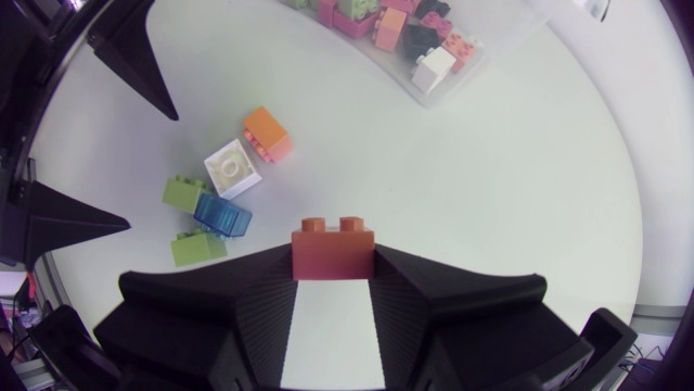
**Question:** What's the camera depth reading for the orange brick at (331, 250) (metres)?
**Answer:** ~0.092 m

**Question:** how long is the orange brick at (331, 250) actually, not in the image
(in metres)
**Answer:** ~0.032 m

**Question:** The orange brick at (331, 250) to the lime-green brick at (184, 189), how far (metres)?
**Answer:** ~0.122 m

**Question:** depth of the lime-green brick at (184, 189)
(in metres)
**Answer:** ~0.150 m

